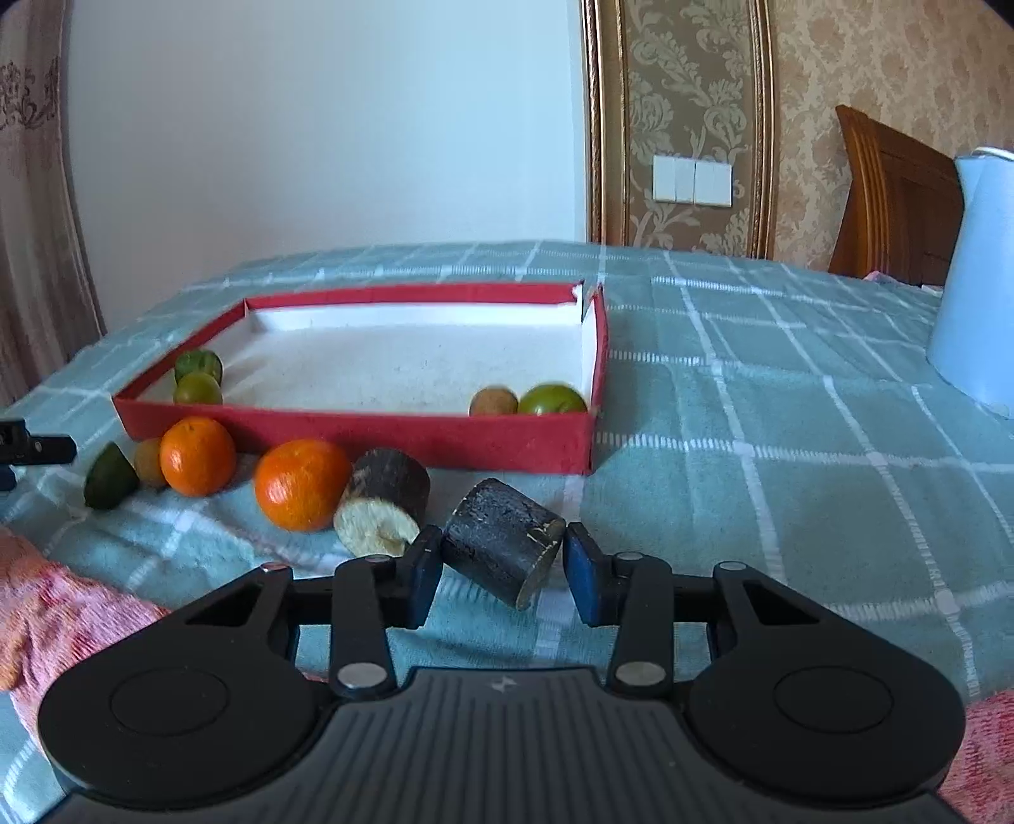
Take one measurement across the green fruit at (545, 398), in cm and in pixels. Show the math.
Physical span ≈ 3.0 cm
Edge pixels: (520, 400), (582, 397)
Apparent span = √((582 - 520)² + (400 - 397)²) = 62 px
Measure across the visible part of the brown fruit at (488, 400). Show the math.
Physical span ≈ 2.4 cm
Edge pixels: (470, 401), (517, 400)
Apparent span = √((517 - 470)² + (401 - 400)²) = 47 px
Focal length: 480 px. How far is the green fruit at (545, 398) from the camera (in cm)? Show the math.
Distance from the camera = focal length · physical span / apparent span = 480 · 3.0 / 62 = 23.2 cm
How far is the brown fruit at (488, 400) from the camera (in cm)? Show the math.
Distance from the camera = focal length · physical span / apparent span = 480 · 2.4 / 47 = 24.5 cm
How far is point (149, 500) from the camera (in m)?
0.210
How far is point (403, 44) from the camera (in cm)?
69.1
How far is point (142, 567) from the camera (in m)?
0.169
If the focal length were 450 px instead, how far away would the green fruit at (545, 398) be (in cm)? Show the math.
Distance from the camera = focal length · physical span / apparent span = 450 · 3.0 / 62 = 21.8 cm
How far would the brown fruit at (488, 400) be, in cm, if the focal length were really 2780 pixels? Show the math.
Distance from the camera = focal length · physical span / apparent span = 2780 · 2.4 / 47 = 142.0 cm
